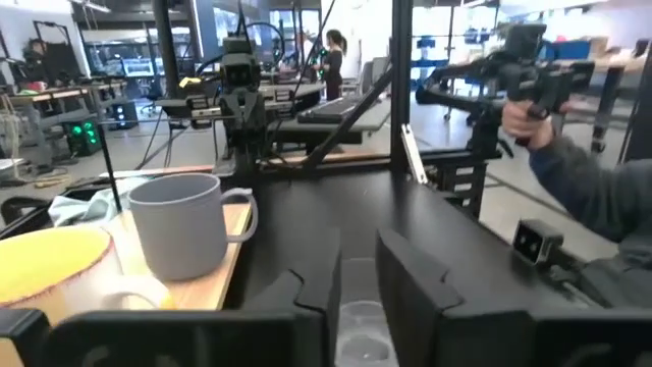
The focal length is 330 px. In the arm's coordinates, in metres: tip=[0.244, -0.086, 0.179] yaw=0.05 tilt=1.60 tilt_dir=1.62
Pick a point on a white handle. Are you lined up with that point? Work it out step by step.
White handle: at (139, 285)
Going straight down, the gripper lands: below the image
Gap right in the image ≈ -0.127 m
Gap up in the image ≈ 0.073 m
Image right, in the arm's axes = (cos(yaw), sin(yaw)) = (cos(0.05), sin(0.05)) = (0.999, 0.050)
Image up, in the arm's axes = (-sin(yaw), cos(yaw)) = (-0.050, 0.999)
Move = gap right · image right + gap up · image up = -0.127 · (0.999, 0.050) + 0.073 · (-0.050, 0.999) = (-0.131, 0.067) m
Goal = tip + move = (0.244, -0.086) + (-0.131, 0.067) = (0.113, -0.019) m
Length of the move = √((-0.131)² + 0.067²) = 0.147 m
Lined up (within 0.02 m)? 0.147 ≥ 0.02, so no
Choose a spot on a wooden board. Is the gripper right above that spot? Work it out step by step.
Wooden board: at (198, 294)
Going straight down, the gripper lands: below the image
Gap right in the image ≈ -0.141 m
Gap up in the image ≈ 0.172 m
Image right, in the arm's axes = (cos(yaw), sin(yaw)) = (cos(0.05), sin(0.05)) = (0.999, 0.050)
Image up, in the arm's axes = (-sin(yaw), cos(yaw)) = (-0.050, 0.999)
Move = gap right · image right + gap up · image up = -0.141 · (0.999, 0.050) + 0.172 · (-0.050, 0.999) = (-0.149, 0.165) m
Goal = tip + move = (0.244, -0.086) + (-0.149, 0.165) = (0.095, 0.079) m
Length of the move = √((-0.149)² + 0.165²) = 0.222 m
Lined up (within 0.02 m)? 0.222 ≥ 0.02, so no
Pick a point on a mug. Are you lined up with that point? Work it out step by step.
Mug: at (175, 202)
Going straight down, the gripper lands: below the image
Gap right in the image ≈ -0.151 m
Gap up in the image ≈ 0.183 m
Image right, in the arm's axes = (cos(yaw), sin(yaw)) = (cos(0.05), sin(0.05)) = (0.999, 0.050)
Image up, in the arm's axes = (-sin(yaw), cos(yaw)) = (-0.050, 0.999)
Move = gap right · image right + gap up · image up = -0.151 · (0.999, 0.050) + 0.183 · (-0.050, 0.999) = (-0.160, 0.175) m
Goal = tip + move = (0.244, -0.086) + (-0.160, 0.175) = (0.084, 0.089) m
Length of the move = √((-0.160)² + 0.175²) = 0.237 m
Lined up (within 0.02 m)? 0.237 ≥ 0.02, so no
